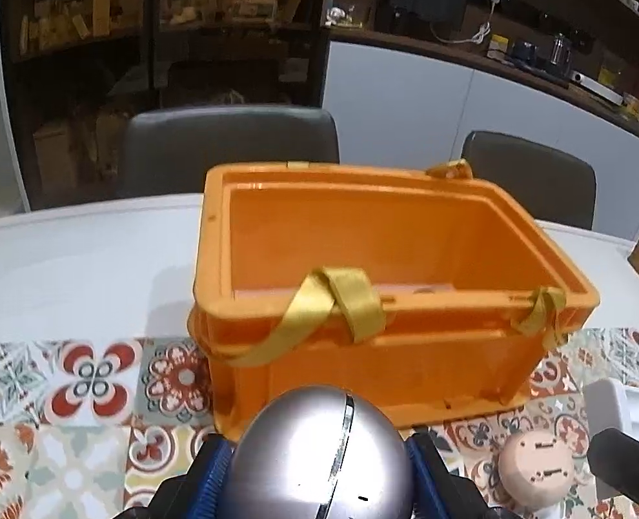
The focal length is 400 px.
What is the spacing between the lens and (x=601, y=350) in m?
0.424

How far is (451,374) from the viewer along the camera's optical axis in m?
0.286

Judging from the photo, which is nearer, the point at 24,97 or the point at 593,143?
the point at 24,97

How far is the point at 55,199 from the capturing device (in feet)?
3.380

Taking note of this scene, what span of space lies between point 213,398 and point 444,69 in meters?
0.970

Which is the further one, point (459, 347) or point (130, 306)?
point (130, 306)

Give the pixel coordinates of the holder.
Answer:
(637, 419)

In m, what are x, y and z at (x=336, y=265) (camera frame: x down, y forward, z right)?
(0.006, 0.411, 0.018)

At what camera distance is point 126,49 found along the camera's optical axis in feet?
4.226

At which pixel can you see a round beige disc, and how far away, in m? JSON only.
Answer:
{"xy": [536, 470], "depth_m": 0.246}

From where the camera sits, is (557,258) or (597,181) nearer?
(557,258)

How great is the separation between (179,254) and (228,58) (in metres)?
1.096

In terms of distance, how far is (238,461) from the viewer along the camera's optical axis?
0.092 m

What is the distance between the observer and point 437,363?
10.56 inches

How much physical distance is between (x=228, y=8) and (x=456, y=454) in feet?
3.742

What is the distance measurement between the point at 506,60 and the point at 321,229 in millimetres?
1258

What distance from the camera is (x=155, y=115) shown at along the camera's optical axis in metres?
0.603

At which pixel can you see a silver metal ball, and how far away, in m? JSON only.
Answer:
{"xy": [315, 495], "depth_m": 0.081}

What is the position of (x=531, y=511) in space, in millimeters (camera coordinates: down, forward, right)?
(200, 247, 182)

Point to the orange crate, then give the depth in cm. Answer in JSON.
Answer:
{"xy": [386, 348], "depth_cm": 24.0}

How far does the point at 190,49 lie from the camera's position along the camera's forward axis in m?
1.248
